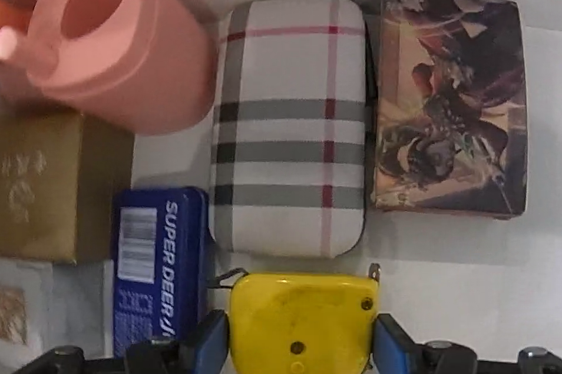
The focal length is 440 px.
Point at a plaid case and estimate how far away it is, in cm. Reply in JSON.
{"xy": [287, 142], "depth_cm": 16.3}
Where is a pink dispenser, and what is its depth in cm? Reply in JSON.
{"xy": [111, 46], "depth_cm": 12.7}
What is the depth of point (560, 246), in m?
0.166
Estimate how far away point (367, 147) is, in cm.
16.9
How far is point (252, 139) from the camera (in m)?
0.165
